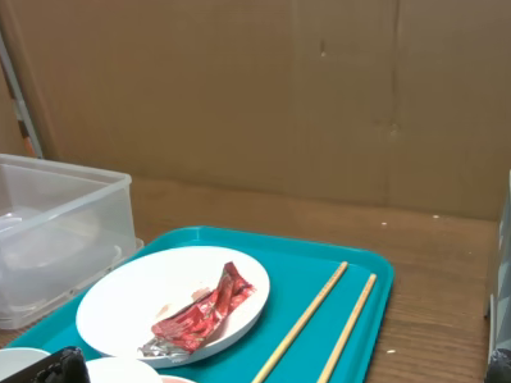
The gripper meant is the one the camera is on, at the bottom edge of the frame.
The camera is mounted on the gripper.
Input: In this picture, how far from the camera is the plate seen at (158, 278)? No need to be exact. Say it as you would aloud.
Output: Eighteen inches
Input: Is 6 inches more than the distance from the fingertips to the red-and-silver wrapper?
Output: No
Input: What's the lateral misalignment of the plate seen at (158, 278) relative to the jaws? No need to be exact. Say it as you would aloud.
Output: Six inches to the left
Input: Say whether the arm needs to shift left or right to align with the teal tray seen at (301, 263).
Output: Right
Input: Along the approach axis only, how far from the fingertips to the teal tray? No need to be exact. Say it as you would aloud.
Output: Fourteen inches
